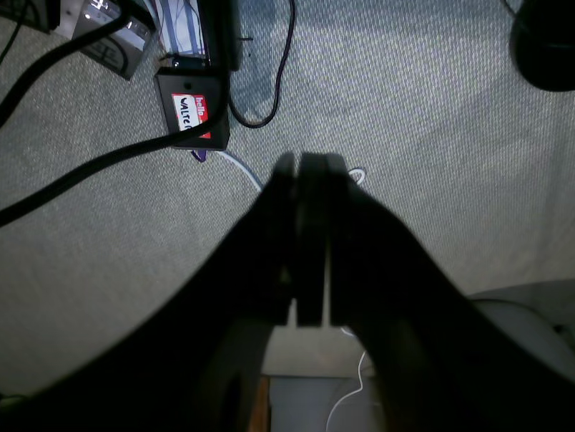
Prompt: Depth reading at the spot at x=557, y=327?
A) 132.6 cm
B) 90.7 cm
Response: B) 90.7 cm

Prompt: the depth at the spot at x=196, y=45?
A) 70.8 cm
B) 30.8 cm
C) 46.7 cm
Response: C) 46.7 cm

Prompt: Quick one: the spot at x=470, y=121 or the spot at x=29, y=233, which is farther out from the camera?
A) the spot at x=470, y=121
B) the spot at x=29, y=233
Response: B) the spot at x=29, y=233

Prompt: Depth reading at the spot at x=151, y=269?
A) 79.3 cm
B) 37.1 cm
Response: A) 79.3 cm

Prompt: Guess how far the spot at x=473, y=183 is from the lens.
A) 118.9 cm
B) 63.7 cm
C) 34.1 cm
Response: B) 63.7 cm

Prompt: is the spot at x=419, y=221 closer than 30 cm to the camera
A) No
B) Yes
Response: A) No

